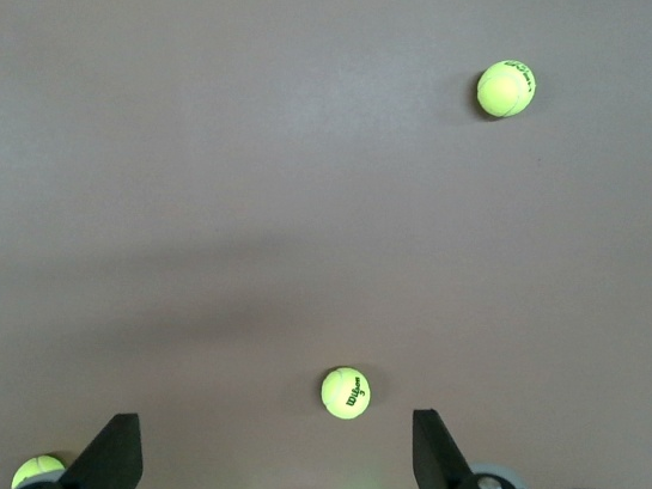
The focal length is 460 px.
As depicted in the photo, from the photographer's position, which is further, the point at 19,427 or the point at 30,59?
the point at 19,427

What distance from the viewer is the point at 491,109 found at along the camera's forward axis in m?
0.591

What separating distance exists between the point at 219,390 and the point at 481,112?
53.4cm

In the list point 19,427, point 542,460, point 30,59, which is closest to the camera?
point 30,59

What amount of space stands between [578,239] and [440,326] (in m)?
0.228

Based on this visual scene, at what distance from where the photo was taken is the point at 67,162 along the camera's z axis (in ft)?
1.966

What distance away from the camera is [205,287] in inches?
25.28

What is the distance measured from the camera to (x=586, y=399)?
0.709 m

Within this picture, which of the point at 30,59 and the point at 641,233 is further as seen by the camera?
the point at 641,233

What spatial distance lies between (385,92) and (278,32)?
157mm

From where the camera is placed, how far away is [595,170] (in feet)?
2.113

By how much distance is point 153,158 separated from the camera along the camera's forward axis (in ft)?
1.987

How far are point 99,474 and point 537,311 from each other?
670 mm

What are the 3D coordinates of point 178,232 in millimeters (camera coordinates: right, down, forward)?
(-201, -16, 626)

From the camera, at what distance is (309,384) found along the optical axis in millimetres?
678

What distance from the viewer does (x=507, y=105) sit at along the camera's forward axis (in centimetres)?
57.6

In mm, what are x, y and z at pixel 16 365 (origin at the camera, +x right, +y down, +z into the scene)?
(-449, 175, 646)

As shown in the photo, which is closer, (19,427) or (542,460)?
(19,427)

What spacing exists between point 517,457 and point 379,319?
12.51 inches

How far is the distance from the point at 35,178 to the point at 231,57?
307 mm

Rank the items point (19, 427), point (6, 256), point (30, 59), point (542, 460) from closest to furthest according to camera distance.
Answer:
point (30, 59) < point (6, 256) < point (19, 427) < point (542, 460)

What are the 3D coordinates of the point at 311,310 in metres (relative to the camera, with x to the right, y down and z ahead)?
(-0.021, 0.094, 0.657)

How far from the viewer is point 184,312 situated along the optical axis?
25.47 inches
